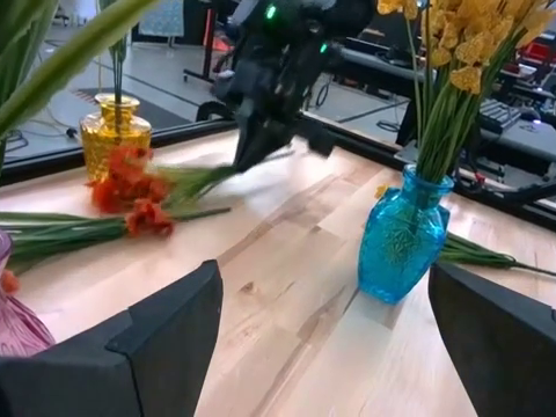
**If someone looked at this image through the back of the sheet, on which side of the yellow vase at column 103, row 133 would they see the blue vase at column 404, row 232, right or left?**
left

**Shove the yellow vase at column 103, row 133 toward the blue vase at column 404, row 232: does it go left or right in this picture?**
right

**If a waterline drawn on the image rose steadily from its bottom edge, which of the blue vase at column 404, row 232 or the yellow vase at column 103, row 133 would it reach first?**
the blue vase

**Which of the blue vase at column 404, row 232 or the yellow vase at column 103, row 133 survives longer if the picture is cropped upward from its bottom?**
the yellow vase

